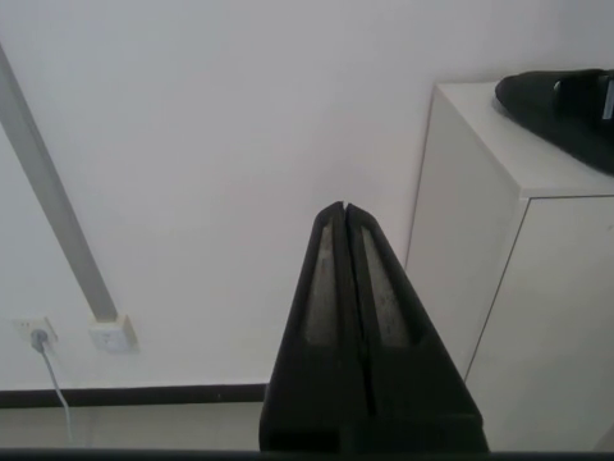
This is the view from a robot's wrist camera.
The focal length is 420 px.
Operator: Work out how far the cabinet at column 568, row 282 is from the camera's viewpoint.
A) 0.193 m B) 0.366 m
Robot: B)
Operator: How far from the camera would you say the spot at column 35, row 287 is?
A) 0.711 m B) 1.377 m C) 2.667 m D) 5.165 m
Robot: A)
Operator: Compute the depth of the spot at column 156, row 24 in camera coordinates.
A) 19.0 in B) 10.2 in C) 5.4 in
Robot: A)
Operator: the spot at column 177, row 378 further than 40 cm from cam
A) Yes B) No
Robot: A)
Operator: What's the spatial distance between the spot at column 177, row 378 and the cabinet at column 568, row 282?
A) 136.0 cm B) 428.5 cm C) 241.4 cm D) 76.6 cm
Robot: D)
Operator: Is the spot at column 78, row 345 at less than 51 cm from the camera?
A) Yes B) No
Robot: B)
